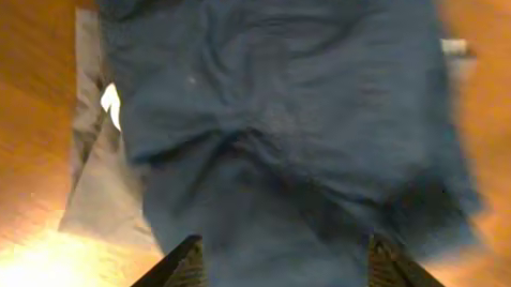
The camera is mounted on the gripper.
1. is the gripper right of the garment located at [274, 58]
yep
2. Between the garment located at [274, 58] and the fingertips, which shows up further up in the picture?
the garment located at [274, 58]
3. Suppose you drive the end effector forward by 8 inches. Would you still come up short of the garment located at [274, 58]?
nope
